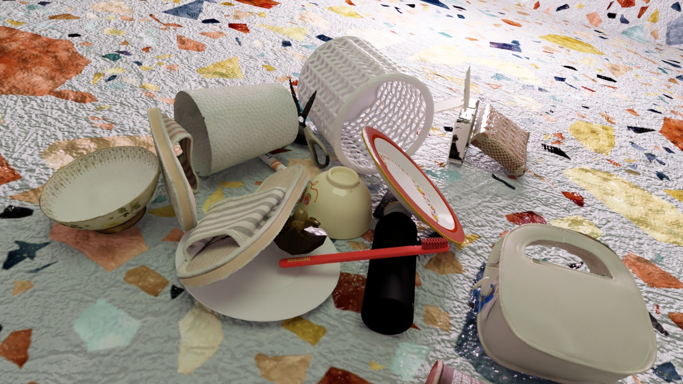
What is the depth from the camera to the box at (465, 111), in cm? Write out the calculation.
Edges: (470, 67), (447, 158)
True size parallel to the image plane ≈ 18.6 cm
Size in pixels = sqrt((470 - 447)^2 + (158 - 67)^2) = 94 px
Focal length ≈ 490 px
Depth = focal length * true size / size in pixels = 490 * 18.6 / 94 = 97.0 cm
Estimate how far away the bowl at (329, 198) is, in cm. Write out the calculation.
Edges: (297, 205), (372, 205)
True size parallel to the image plane ≈ 11.2 cm
Size in pixels = 372 - 297 = 75 px
Depth = focal length * true size / size in pixels = 490 * 11.2 / 75 = 73.2 cm
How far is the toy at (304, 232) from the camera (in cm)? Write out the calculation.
Edges: (315, 218), (287, 253)
True size parallel to the image plane ≈ 5.8 cm
Size in pixels = sqrt((315 - 287)^2 + (253 - 218)^2) = 45 px
Depth = focal length * true size / size in pixels = 490 * 5.8 / 45 = 63.2 cm
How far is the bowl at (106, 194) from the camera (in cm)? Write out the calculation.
Edges: (42, 190), (155, 189)
True size parallel to the image plane ≈ 14.5 cm
Size in pixels = sqrt((155 - 42)^2 + (190 - 189)^2) = 113 px
Depth = focal length * true size / size in pixels = 490 * 14.5 / 113 = 62.9 cm
